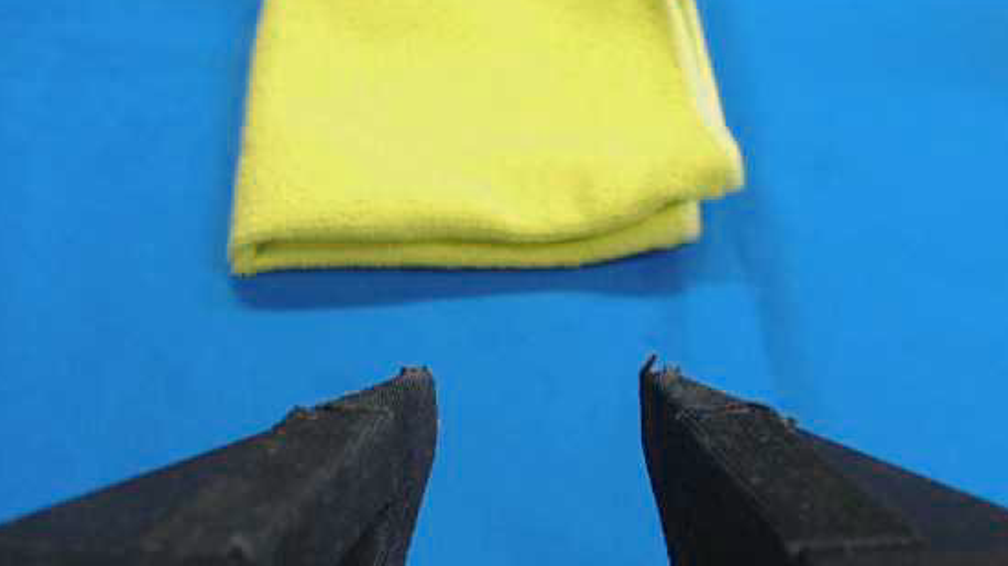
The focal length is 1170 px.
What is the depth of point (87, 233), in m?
0.37
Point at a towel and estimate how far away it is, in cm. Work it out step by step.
Pixel: (479, 94)
Edges: (248, 97), (717, 97)
Span in the image = 717 - 248 = 469 px
Actual span: about 15.2 cm
Distance = focal length * actual span / span in the image = 1170 * 15.2 / 469 = 37.9 cm
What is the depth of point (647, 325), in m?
0.35
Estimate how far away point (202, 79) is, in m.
0.41
